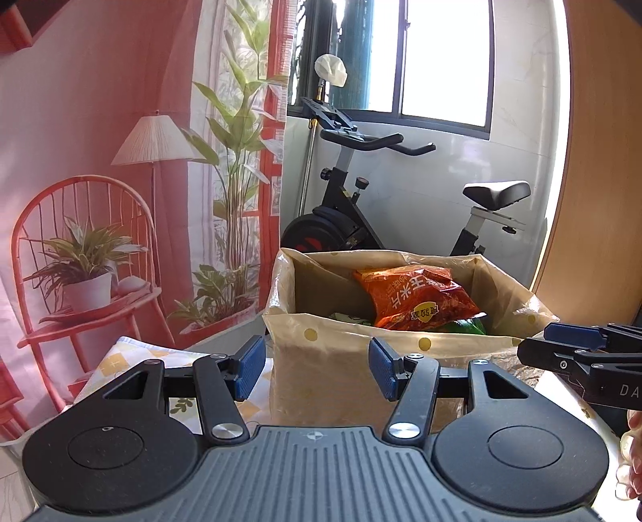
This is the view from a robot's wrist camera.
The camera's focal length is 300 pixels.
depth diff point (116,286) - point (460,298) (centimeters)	35.2
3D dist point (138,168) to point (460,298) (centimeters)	72.9
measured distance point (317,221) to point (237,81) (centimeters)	69.2
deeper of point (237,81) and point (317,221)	point (317,221)
